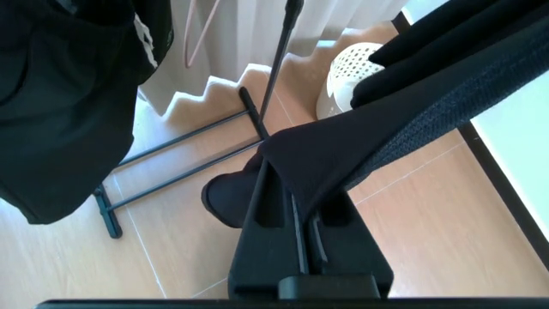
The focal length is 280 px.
Would you say point 55,118 is behind point 477,265, depth-wise, from the camera's view? Nope
What's the z-distance of point 257,56 from the camera? Measure in cm. 132
Does point 435,171 lie farther from the camera than point 96,102? Yep
How far does point 528,201 lie from the point of view of this shot? Measure in cm. 131
distance camera point 213,42
Measure in cm. 107
